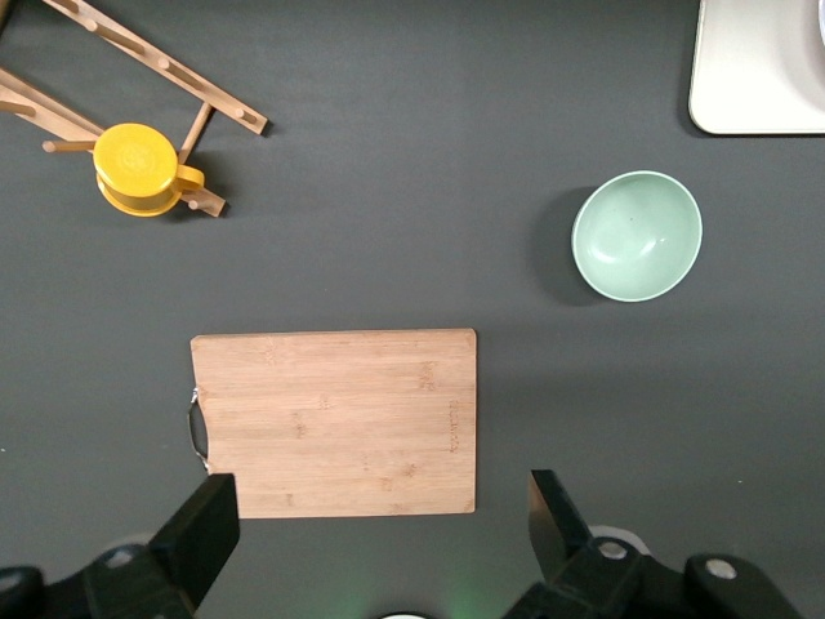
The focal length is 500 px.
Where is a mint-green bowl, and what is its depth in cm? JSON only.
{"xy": [637, 231], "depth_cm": 55.0}
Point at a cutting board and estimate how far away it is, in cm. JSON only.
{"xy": [344, 422], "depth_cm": 59.6}
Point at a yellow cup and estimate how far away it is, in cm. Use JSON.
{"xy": [142, 177], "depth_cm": 44.3}
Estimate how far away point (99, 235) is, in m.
0.556
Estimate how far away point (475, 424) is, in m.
0.602
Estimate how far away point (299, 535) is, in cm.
64.3
